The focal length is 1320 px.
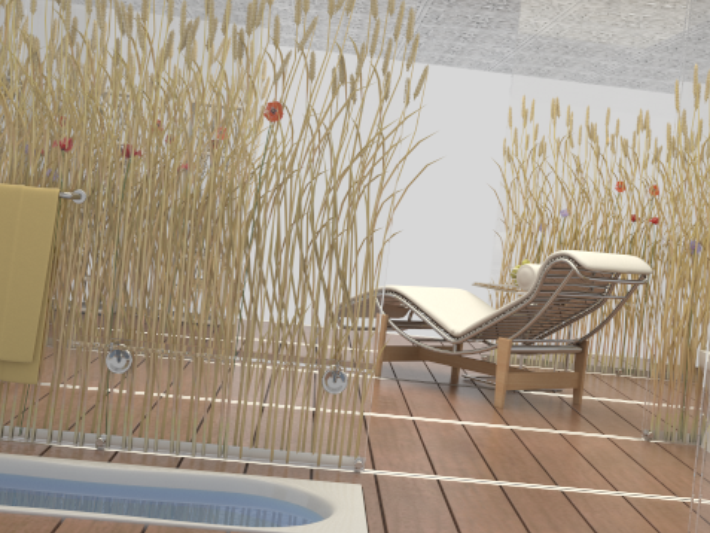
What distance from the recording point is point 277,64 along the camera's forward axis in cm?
456

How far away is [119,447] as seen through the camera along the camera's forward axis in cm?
462

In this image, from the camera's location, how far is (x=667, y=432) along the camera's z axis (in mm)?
5930

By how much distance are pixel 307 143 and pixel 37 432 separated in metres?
1.33

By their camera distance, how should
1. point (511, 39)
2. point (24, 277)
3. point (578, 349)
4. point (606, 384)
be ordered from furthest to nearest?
point (511, 39) → point (606, 384) → point (578, 349) → point (24, 277)

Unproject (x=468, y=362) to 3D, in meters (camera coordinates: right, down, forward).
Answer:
(0.61, 0.51, 7.10)

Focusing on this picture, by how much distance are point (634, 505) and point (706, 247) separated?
1742mm

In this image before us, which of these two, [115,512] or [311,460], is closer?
[115,512]

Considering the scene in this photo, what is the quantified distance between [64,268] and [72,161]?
0.36m

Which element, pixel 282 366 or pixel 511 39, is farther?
pixel 511 39

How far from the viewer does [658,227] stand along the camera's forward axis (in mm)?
8396

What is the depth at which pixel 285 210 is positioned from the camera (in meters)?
4.59

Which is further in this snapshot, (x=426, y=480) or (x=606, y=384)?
(x=606, y=384)

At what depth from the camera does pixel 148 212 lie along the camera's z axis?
458cm

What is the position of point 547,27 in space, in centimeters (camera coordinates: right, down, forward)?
(123, -153, 831)

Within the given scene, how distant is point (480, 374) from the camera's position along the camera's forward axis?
25.5 feet

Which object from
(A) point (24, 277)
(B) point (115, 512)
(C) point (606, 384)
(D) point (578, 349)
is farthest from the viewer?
(C) point (606, 384)

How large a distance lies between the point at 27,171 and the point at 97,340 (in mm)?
631

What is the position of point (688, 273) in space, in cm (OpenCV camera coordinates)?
(151, 3, 589)

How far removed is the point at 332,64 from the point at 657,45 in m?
4.34

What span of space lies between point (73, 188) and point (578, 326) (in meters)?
4.57

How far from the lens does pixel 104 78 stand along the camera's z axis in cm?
455

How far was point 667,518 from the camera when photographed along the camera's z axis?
4.38 metres
